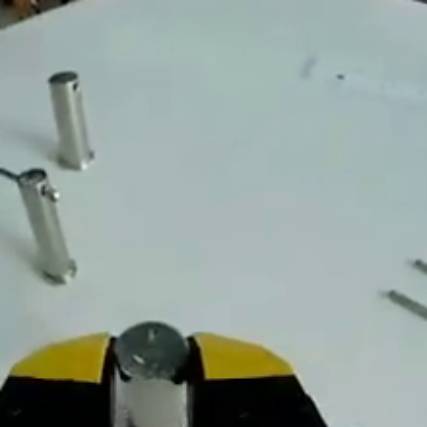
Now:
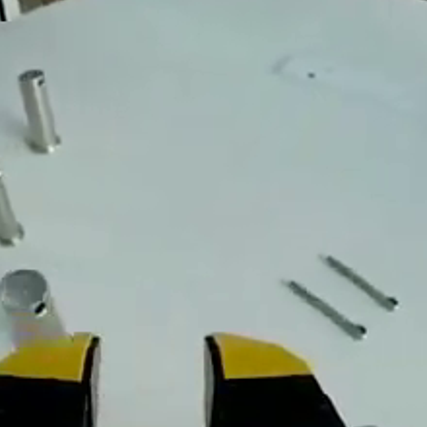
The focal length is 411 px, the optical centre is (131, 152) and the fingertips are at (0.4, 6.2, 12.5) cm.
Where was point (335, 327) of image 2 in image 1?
out of view
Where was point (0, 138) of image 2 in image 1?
[27, 155]
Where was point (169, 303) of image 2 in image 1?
[256, 323]
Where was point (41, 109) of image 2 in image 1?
[74, 118]
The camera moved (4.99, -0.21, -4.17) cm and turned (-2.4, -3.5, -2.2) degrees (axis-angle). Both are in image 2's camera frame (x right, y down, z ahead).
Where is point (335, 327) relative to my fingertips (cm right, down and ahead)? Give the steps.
Match in image 1: out of view, so can't triangulate
Depth by eye ≈ 17.9 cm
Right of the camera ≈ 10.5 cm
Down from the camera ≈ 9.0 cm
Offset = (right, down, depth) − fingertips = (10.5, 9.0, 17.9) − (0.4, 6.2, 12.5) = (10.1, 2.8, 5.4) cm
If I closed now, would that point be between the fingertips? no
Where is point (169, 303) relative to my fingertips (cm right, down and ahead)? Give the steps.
Match in image 1: (256, 323)
Lens distortion: too large to triangulate
Depth by eye ≈ 20.4 cm
Right of the camera ≈ 2.0 cm
Down from the camera ≈ 7.9 cm
Offset = (right, down, depth) − fingertips = (2.0, 7.9, 20.4) − (0.4, 6.2, 12.5) = (1.6, 1.7, 7.9) cm
If I closed now, would that point be between the fingertips? no
